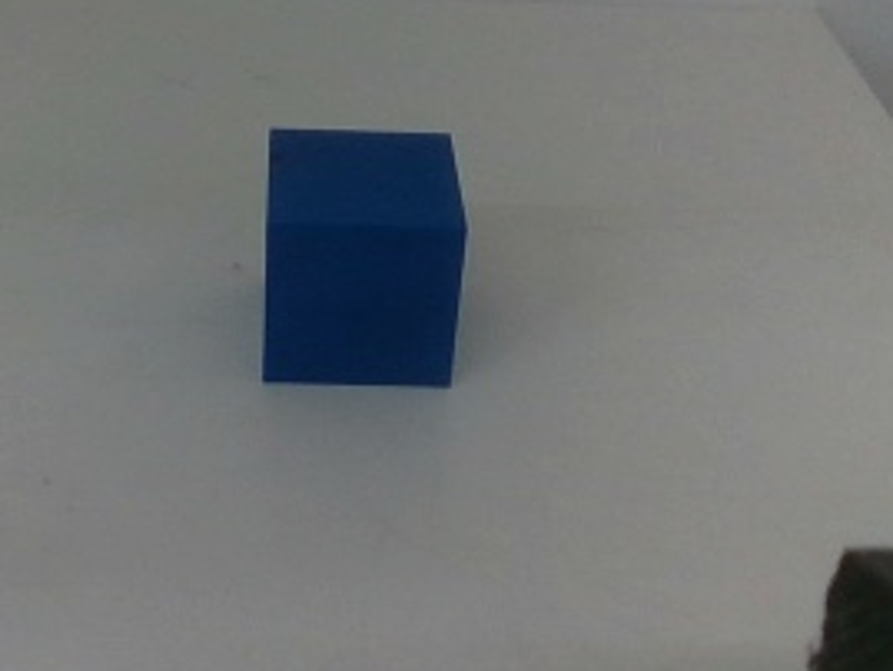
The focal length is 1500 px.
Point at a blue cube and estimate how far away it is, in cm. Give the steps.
Position in the image: (370, 224)
Edges: (362, 384), (369, 135)
Apparent size = √((369 − 362)² + (384 − 135)²) = 249 px
True size ≈ 6.7 cm
Distance from the camera = focal length × true size / apparent size = 1500 × 6.7 / 249 = 40.4 cm
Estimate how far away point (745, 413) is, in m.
0.40
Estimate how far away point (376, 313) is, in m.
0.39
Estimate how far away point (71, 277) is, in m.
0.44
